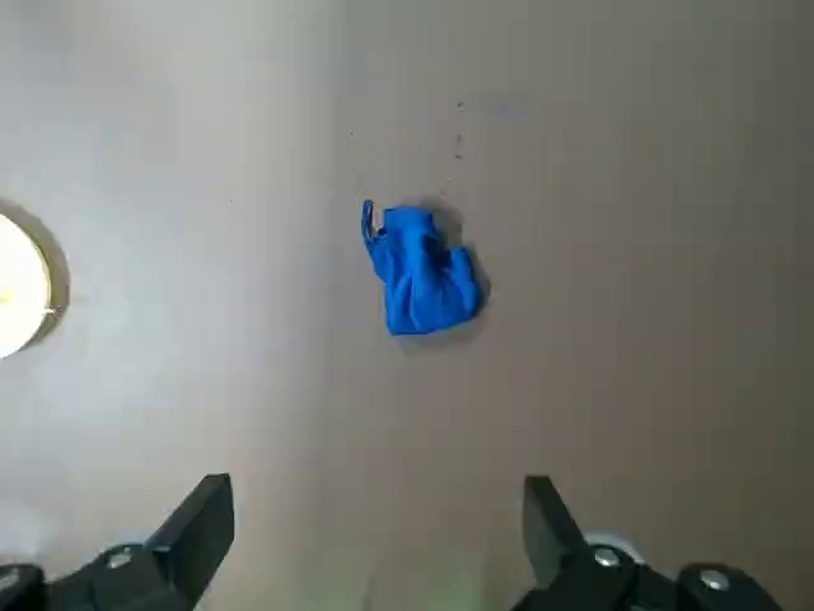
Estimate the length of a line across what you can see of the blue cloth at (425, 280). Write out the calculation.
Actual size ≈ 13.8 cm
Edges: (405, 207), (439, 328)
Apparent size = √((439 − 405)² + (328 − 207)²) = 126 px
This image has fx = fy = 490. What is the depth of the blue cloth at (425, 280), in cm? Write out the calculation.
Depth = focal length × actual size ÷ apparent size = 490 × 13.8 ÷ 126 = 53.7 cm
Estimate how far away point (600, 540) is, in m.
0.62
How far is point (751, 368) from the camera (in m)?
0.58
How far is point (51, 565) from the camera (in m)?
0.63
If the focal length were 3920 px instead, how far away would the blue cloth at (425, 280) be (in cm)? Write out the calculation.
Depth = focal length × actual size ÷ apparent size = 3920 × 13.8 ÷ 126 = 429.3 cm
